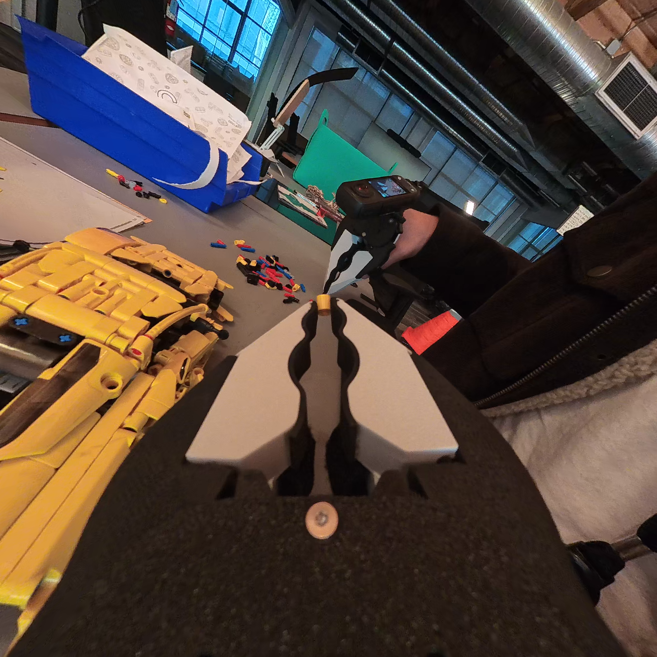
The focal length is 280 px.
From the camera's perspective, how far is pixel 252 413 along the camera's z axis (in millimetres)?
74

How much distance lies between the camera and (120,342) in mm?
130

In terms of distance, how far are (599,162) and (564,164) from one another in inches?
17.37

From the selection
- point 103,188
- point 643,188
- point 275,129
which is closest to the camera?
point 643,188

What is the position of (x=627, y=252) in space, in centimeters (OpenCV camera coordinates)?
(25.6, -6.6, 23.7)

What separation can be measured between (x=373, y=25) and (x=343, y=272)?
636.6 centimetres

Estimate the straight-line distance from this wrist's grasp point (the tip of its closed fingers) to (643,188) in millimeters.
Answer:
319

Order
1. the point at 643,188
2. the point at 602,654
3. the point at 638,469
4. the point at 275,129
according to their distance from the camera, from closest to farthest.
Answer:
the point at 602,654 → the point at 638,469 → the point at 643,188 → the point at 275,129

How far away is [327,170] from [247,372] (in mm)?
1399

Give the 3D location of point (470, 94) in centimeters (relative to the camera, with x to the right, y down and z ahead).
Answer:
(229.4, -378.4, 445.9)

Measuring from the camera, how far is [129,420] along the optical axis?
0.411 feet

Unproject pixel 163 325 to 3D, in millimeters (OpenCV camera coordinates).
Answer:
(-90, -2, 150)

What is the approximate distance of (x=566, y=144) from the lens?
4394mm

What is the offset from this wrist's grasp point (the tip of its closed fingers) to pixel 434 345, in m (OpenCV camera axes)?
(0.146, 0.038, 0.227)

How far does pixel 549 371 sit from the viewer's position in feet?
0.790

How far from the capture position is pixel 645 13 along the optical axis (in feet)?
8.594

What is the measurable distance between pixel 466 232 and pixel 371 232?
0.442ft

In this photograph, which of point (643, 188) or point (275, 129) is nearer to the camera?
point (643, 188)

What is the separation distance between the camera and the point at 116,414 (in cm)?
12.3

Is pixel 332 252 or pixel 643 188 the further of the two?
pixel 332 252

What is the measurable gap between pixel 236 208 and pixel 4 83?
35.9 cm

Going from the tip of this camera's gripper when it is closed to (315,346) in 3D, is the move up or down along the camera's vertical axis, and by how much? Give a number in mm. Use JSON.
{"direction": "down", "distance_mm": 37}

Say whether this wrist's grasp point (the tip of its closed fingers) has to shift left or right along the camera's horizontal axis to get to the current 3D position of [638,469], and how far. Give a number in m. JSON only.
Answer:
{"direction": "right", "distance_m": 0.196}

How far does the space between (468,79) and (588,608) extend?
608.9 centimetres

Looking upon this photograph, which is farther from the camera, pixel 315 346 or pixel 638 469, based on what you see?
pixel 315 346

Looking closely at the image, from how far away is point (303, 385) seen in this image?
0.277 metres

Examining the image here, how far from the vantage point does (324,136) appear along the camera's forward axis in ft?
4.003
